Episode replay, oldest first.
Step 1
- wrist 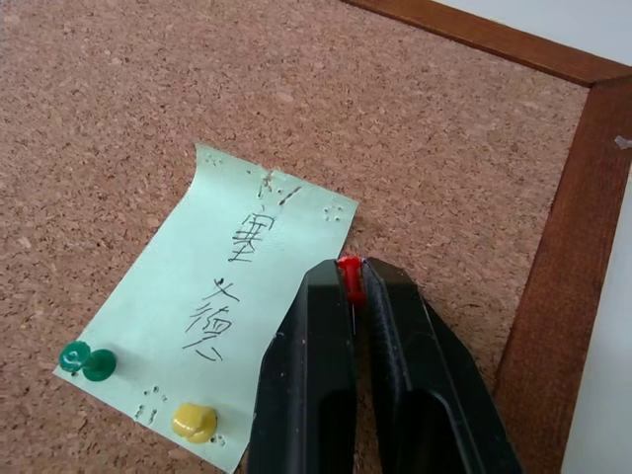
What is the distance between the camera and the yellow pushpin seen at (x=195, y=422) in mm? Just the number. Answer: 86
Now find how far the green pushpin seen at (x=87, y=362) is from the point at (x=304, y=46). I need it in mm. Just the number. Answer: 132
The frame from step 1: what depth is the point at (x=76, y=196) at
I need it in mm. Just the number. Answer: 117
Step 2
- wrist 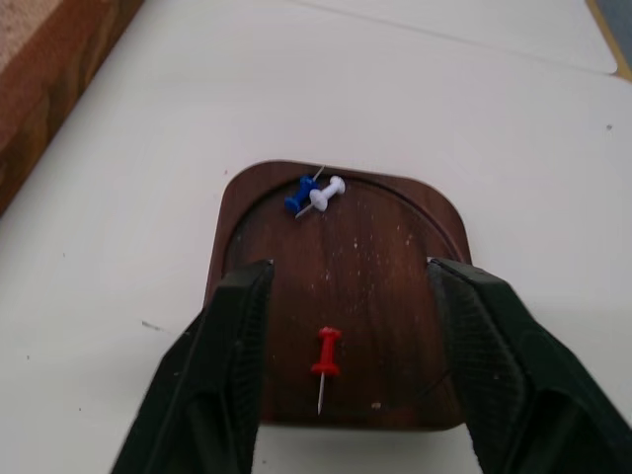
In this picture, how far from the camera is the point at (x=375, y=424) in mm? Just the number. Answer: 112
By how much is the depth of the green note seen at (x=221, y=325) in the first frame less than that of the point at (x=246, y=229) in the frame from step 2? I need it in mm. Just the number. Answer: 40
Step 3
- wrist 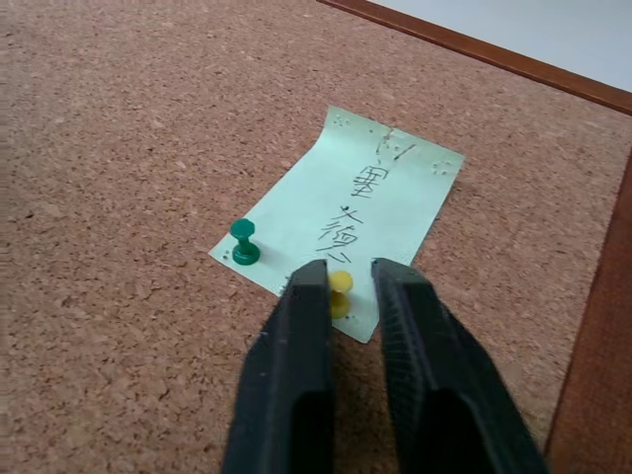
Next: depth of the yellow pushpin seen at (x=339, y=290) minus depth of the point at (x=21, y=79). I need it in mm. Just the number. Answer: -64
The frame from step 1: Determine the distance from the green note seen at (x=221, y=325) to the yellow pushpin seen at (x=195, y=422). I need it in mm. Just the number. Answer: 23
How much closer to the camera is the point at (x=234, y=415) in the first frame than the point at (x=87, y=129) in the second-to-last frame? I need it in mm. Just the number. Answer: 57
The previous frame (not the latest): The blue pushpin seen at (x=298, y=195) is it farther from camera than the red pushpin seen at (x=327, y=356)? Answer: yes
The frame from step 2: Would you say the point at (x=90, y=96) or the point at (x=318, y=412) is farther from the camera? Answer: point at (x=90, y=96)
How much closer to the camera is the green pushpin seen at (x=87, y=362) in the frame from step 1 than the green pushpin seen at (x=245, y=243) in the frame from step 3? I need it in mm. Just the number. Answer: 21
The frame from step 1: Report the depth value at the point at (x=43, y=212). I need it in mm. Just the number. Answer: 114
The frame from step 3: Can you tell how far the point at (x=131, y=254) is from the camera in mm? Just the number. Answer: 109
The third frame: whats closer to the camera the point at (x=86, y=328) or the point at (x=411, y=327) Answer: point at (x=411, y=327)
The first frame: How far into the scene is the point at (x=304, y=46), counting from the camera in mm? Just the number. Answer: 152
